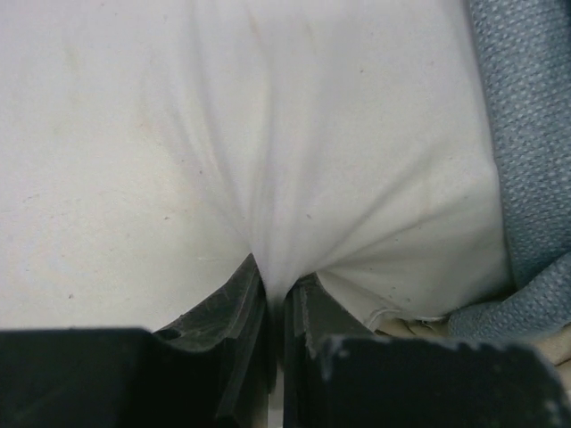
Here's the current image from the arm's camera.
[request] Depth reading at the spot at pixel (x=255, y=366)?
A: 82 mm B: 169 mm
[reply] A
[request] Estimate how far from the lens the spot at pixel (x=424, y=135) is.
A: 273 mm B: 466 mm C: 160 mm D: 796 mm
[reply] C
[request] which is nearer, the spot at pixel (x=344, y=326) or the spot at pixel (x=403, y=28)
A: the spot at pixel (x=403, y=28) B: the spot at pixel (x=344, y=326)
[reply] B
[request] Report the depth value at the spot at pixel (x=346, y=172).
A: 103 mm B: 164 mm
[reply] B
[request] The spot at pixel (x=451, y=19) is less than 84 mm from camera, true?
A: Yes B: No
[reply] B
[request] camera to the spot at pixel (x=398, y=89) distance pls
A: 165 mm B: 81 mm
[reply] A
